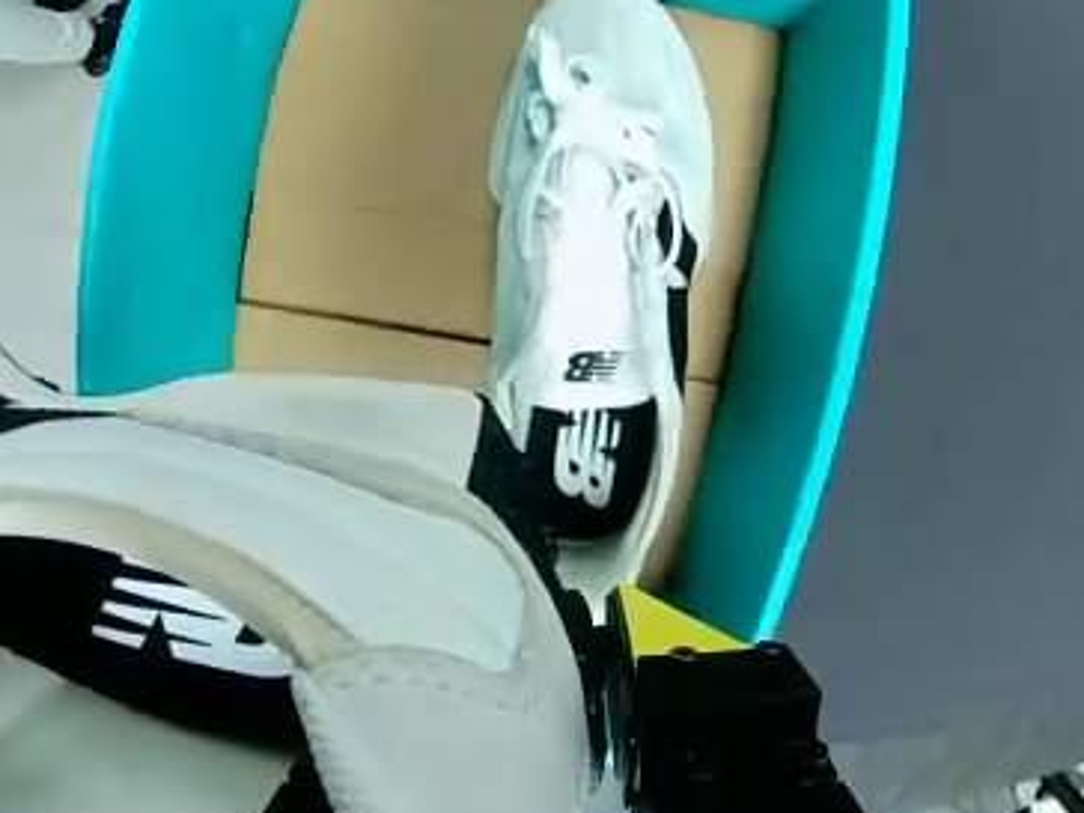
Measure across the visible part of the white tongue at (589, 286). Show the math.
True span ~ 9.6 cm
Opposite edges: (589, 156), (589, 406)
Span in the image = 406 - 156 = 250 px
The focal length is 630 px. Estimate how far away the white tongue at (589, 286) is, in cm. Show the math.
Depth = focal length * true span / span in the image = 630 * 9.6 / 250 = 24.2 cm
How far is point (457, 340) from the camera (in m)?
0.338
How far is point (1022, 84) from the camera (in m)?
0.321
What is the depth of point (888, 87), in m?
0.191
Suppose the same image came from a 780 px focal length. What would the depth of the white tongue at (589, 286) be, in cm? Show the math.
Depth = focal length * true span / span in the image = 780 * 9.6 / 250 = 30.0 cm
